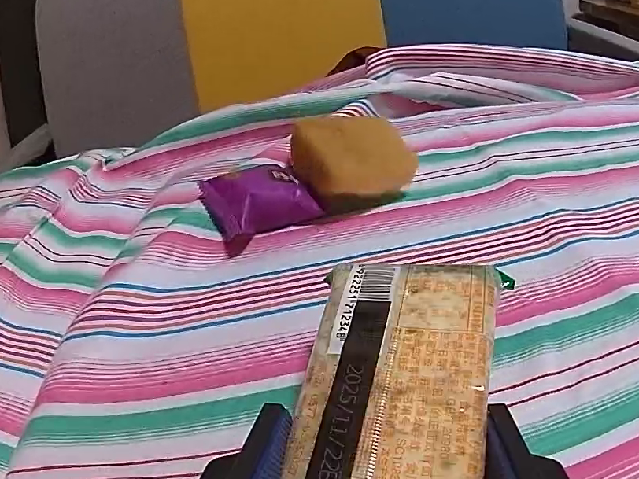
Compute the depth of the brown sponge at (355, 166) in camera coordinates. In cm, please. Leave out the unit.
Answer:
25.9
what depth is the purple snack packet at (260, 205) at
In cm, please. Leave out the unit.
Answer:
25.3
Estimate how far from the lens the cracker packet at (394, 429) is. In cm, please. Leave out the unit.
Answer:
10.7
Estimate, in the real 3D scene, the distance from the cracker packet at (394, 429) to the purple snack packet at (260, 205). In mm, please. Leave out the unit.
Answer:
179
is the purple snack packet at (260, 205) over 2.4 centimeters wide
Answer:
yes
